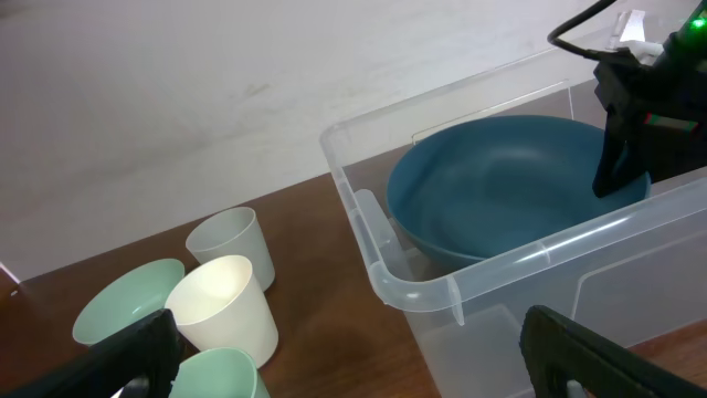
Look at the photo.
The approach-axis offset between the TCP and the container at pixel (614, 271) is 7.6 centimeters.
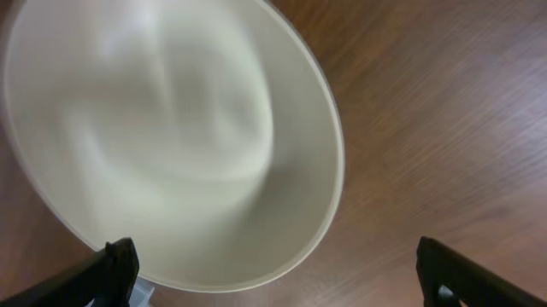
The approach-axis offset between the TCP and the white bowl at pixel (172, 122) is 11.9 centimeters.
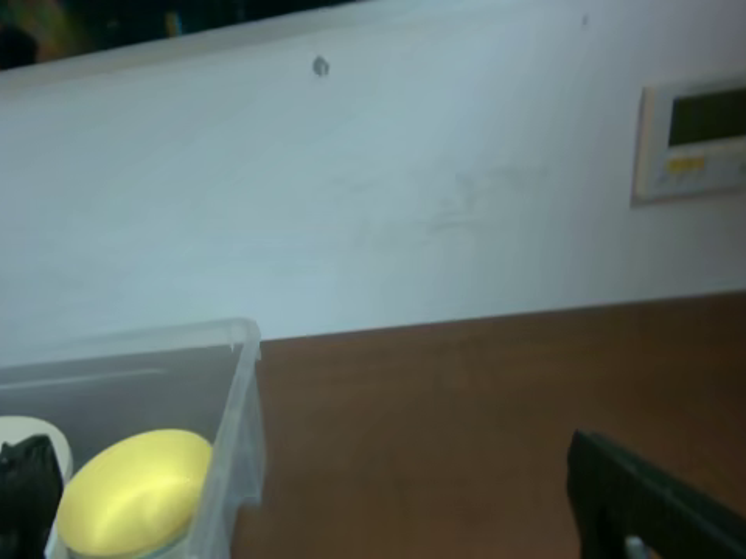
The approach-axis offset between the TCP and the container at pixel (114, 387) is 31.8 centimeters.
